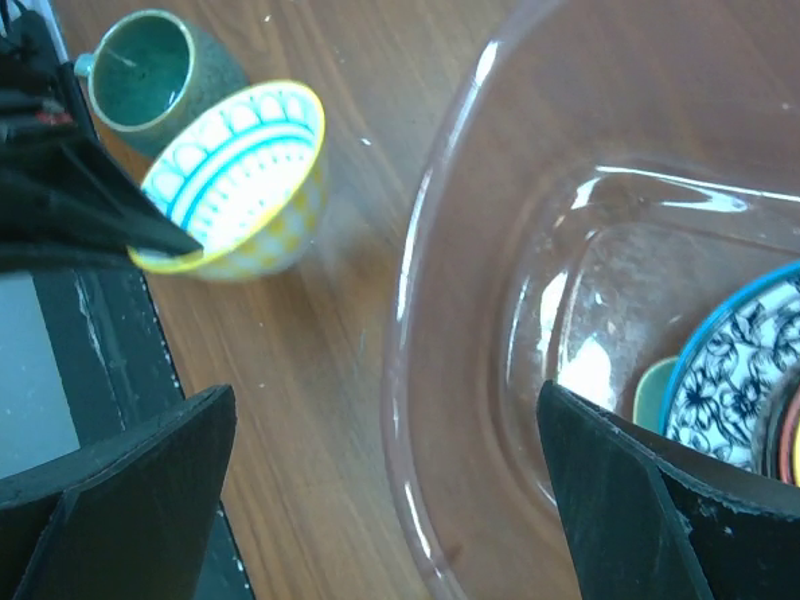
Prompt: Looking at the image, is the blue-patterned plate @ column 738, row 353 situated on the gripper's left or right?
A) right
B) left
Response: A

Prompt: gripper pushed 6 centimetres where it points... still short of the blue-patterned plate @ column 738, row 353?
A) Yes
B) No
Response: A

